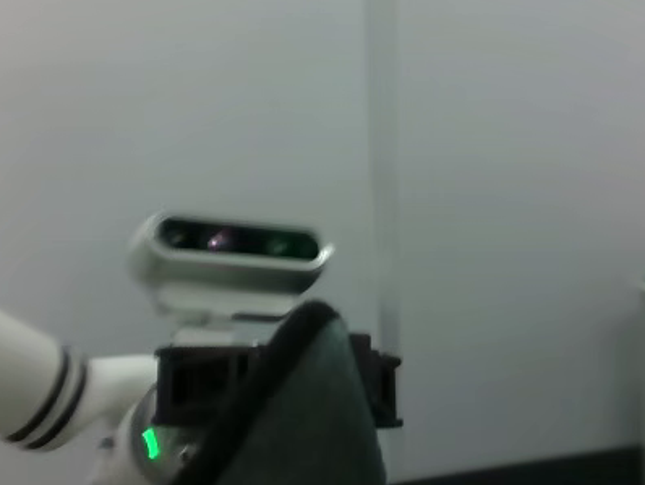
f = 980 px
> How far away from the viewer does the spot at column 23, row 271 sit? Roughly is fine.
0.74 m
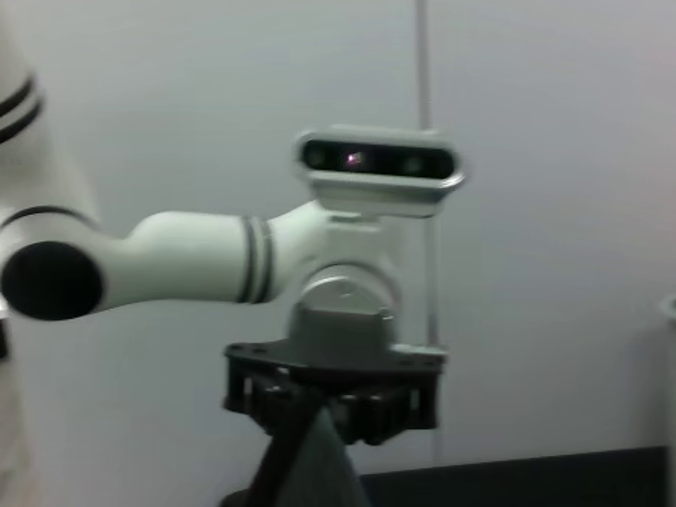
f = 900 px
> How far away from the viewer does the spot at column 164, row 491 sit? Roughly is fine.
0.86 m
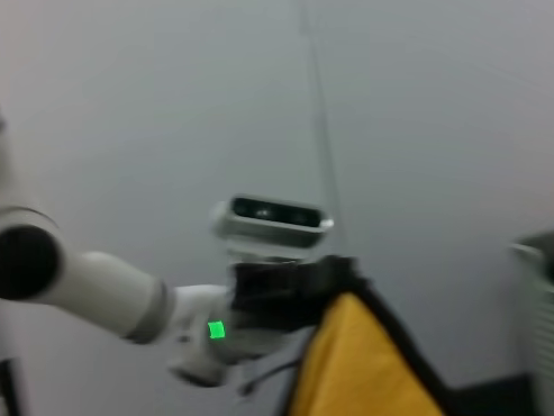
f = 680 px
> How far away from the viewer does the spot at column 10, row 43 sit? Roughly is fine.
0.76 m
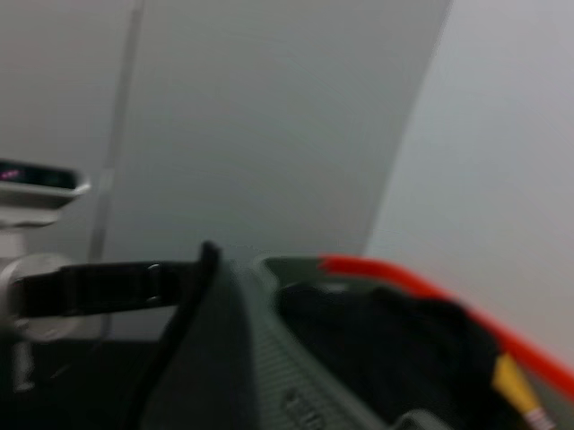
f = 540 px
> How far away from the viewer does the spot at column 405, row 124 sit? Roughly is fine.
0.79 m
